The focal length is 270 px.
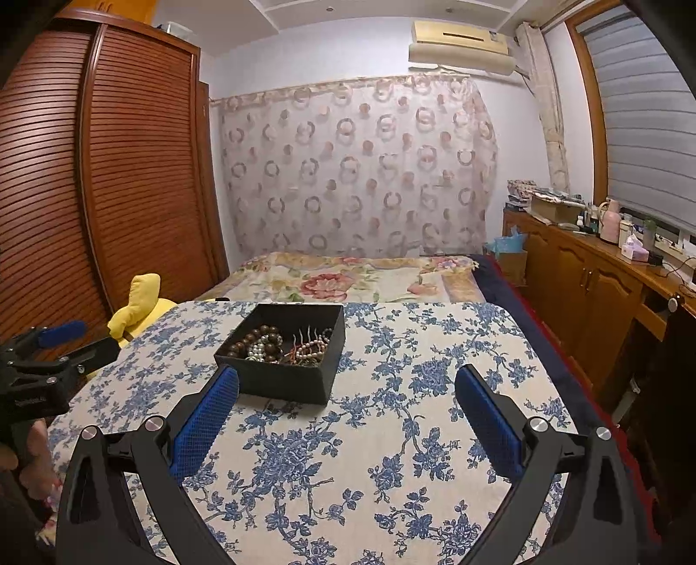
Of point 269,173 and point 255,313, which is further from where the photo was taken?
point 269,173

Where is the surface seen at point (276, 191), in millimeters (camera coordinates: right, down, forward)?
(-591, -866, 2102)

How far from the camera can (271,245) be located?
231.4cm

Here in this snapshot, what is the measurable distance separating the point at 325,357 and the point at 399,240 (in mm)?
2027

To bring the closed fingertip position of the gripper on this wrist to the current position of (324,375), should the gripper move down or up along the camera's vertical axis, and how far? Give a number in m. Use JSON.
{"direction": "down", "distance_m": 0.046}

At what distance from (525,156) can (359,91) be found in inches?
58.49

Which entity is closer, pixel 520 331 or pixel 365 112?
pixel 520 331

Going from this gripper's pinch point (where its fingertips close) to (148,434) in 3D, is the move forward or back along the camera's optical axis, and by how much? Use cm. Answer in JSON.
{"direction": "back", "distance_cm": 7.5}

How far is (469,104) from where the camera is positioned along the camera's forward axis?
5.211 ft

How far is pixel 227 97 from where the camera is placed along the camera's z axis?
1.75 meters

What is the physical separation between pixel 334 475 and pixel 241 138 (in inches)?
96.60

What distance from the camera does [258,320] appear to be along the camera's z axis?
0.37 meters

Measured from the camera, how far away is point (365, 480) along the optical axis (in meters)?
0.19

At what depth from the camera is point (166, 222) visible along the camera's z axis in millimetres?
990

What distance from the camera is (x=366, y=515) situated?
156 mm

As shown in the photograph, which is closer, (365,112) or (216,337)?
(216,337)

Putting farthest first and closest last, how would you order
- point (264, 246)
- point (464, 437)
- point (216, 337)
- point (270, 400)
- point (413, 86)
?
1. point (264, 246)
2. point (413, 86)
3. point (216, 337)
4. point (270, 400)
5. point (464, 437)

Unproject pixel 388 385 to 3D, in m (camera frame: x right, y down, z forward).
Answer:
(0.048, 0.106, 0.294)

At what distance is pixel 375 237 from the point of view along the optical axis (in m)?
2.19

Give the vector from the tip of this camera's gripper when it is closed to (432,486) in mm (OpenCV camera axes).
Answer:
(71, 125, 44)

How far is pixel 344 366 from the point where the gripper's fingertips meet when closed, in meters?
0.21

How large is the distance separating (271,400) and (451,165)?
212.7 cm

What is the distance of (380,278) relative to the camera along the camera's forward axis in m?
1.29

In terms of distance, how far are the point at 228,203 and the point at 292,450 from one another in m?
2.42

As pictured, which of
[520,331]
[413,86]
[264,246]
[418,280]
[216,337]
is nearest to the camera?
[520,331]

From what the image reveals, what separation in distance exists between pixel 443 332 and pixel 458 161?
6.399 feet

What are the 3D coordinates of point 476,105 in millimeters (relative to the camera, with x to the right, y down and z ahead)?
(1050, -1512, 1577)
